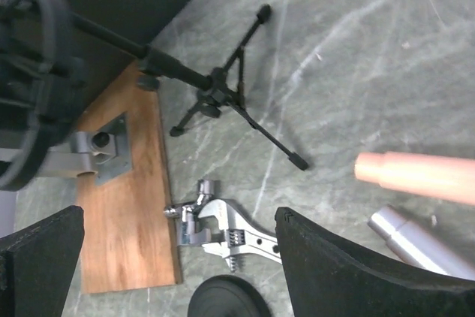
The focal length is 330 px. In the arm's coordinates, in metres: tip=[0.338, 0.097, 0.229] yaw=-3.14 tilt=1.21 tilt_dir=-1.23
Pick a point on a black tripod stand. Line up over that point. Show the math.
Black tripod stand: pixel (159, 64)
Where the gripper would land: (335, 226)
Offset right in the picture: about -0.086 m
Offset up in the picture: about 0.136 m
Picture right, in the arm's axes = (cos(yaw), sin(yaw)) = (cos(-3.14), sin(-3.14)) = (-1.000, -0.002)
Picture up, in the arm's axes = (-sin(yaw), cos(yaw)) = (0.002, -1.000)
Move = offset right * picture right + offset up * picture up = -0.086 * (-1.000, -0.002) + 0.136 * (0.002, -1.000) = (0.086, -0.136) m
Goal = tip + move = (0.338, 0.097) + (0.086, -0.136) = (0.424, -0.039) m
Length of the move = sqrt(0.086^2 + (-0.136)^2) = 0.161 m
Lined up to begin with (within 0.02 m)? 0.161 >= 0.02, so no
